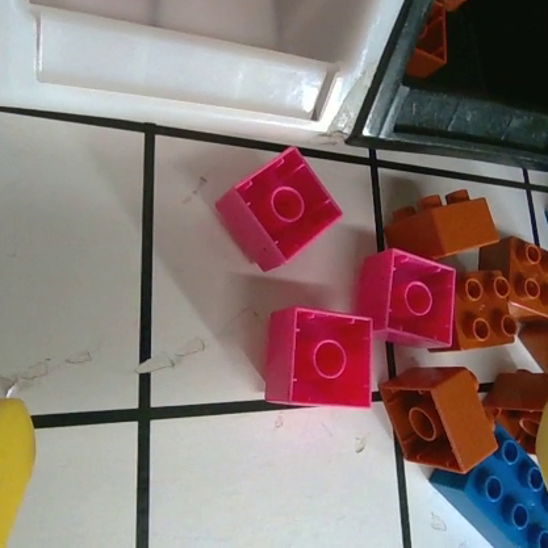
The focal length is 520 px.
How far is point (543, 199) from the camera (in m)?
0.278
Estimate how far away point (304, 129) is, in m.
0.182
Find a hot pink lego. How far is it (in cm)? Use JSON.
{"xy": [405, 291], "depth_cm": 19.6}
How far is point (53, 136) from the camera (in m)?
0.176
